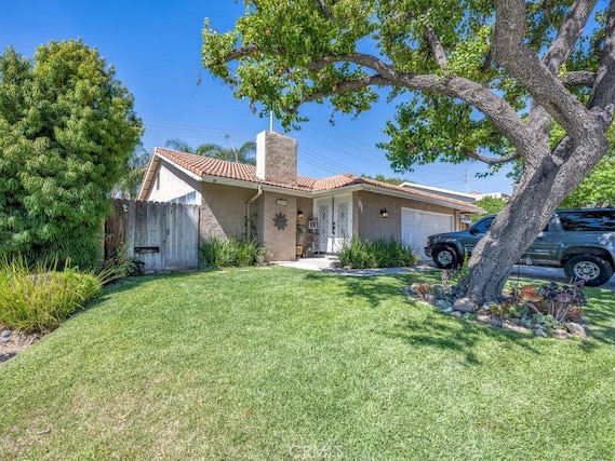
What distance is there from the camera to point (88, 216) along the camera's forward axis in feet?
22.0

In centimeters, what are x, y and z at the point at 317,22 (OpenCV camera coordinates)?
(18, -374, 530)

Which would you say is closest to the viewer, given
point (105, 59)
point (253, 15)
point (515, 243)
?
point (515, 243)

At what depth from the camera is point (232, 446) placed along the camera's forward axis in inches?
80.7

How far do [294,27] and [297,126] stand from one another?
6.84ft

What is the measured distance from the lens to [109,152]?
23.6ft

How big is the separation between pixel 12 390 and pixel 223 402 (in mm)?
2088

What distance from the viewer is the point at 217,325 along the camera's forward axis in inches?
160

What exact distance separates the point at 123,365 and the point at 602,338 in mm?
5835

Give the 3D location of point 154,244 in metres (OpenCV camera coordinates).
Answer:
(-4.65, 0.43, 8.97)

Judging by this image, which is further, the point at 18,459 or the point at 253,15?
the point at 253,15

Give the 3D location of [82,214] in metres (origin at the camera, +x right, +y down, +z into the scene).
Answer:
(-4.98, -0.36, 6.57)

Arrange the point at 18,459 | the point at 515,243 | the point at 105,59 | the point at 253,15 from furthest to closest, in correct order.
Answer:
the point at 105,59 → the point at 253,15 → the point at 515,243 → the point at 18,459

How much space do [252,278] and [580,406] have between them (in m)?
5.98

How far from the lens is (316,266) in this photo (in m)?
10.1

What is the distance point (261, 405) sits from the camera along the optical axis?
7.96 ft

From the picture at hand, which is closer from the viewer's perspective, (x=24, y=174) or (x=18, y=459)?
(x=18, y=459)

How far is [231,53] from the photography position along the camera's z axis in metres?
6.14

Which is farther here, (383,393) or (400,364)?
(400,364)

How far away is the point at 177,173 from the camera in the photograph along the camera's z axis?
1150 cm

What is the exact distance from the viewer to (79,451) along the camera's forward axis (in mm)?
2042

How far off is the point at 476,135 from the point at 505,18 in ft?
14.1

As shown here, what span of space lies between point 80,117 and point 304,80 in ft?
16.7
